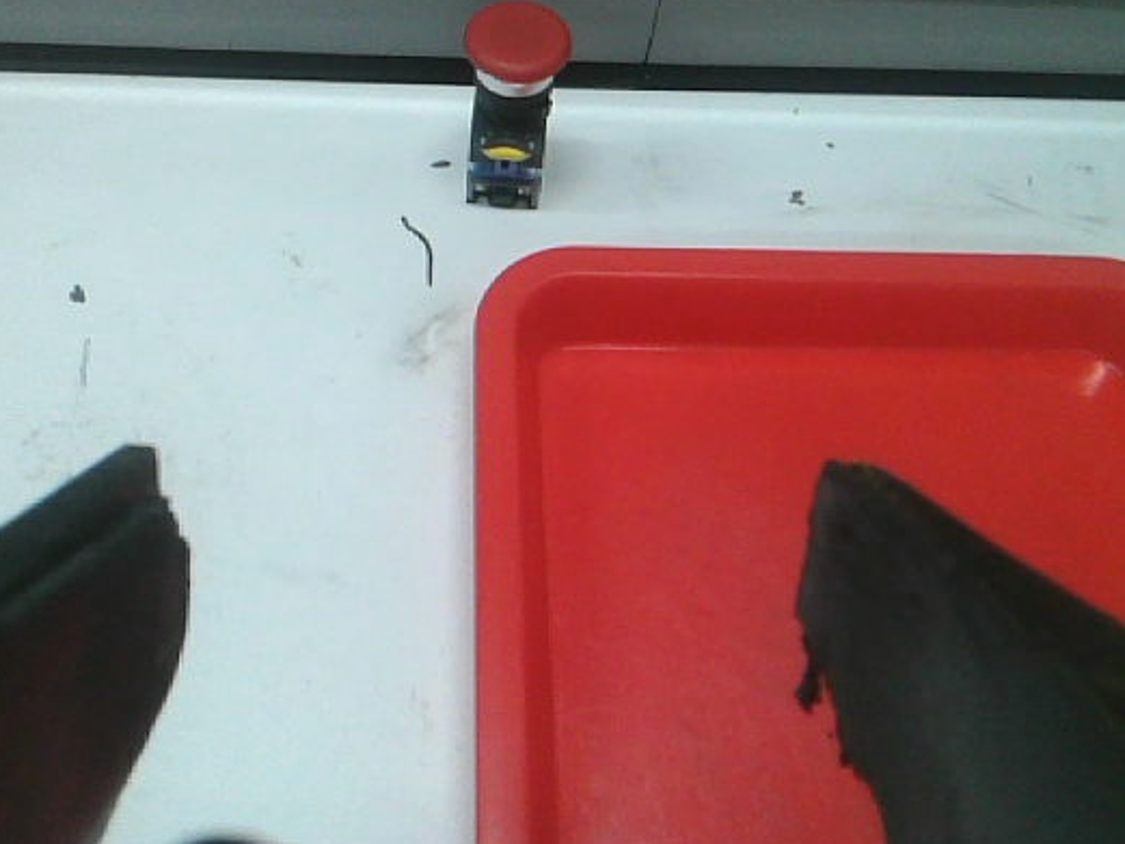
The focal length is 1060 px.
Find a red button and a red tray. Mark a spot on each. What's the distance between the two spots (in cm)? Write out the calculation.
Red button: pixel (514, 37), depth ≈ 37.0 cm
Red tray: pixel (668, 393), depth ≈ 37.4 cm
Gap in the image plane ≈ 13.6 cm
Depth gap = 37.4 - 37.0 = 0.4 cm
Total distance = sqrt(gap in the image plane^2 + depth gap^2) = sqrt(13.6^2 + 0.4^2) = 13.6 cm
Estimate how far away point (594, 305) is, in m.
0.374
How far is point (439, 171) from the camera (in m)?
0.435
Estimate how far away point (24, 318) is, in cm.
37.9
